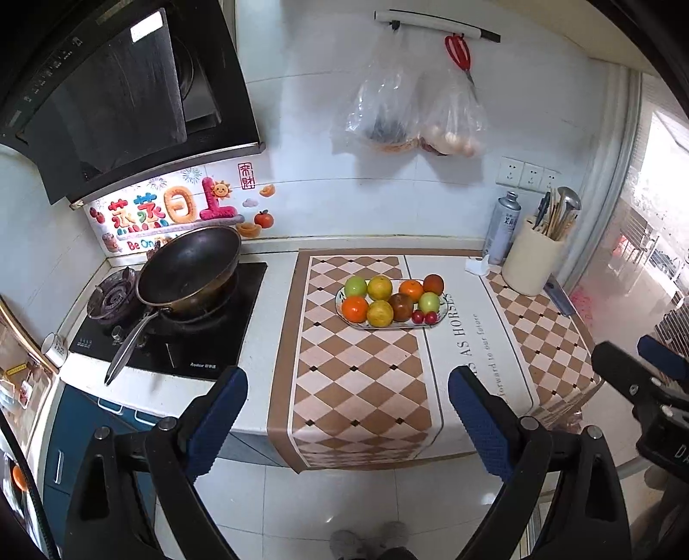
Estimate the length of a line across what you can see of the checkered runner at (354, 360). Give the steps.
Physical span ≈ 25.9 cm
Edges: (297, 363), (419, 358)
Span in pixels = √((419 - 297)² + (363 - 358)²) = 122 px
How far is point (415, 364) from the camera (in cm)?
52.8
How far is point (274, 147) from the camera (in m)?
0.59
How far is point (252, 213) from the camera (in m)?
0.73
